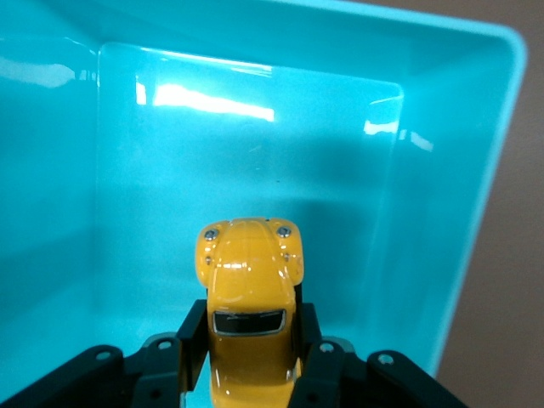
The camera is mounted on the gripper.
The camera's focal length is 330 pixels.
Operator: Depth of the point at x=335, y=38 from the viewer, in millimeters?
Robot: Roughly 172 mm.
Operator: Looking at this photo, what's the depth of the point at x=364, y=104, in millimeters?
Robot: Roughly 239 mm.
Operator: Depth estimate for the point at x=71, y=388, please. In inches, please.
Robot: Roughly 3.7 in.
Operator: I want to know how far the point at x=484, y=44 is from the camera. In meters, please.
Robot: Roughly 0.151 m.
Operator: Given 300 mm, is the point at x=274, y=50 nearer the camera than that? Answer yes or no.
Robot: Yes.
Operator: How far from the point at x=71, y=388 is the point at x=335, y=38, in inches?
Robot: Roughly 7.3 in.
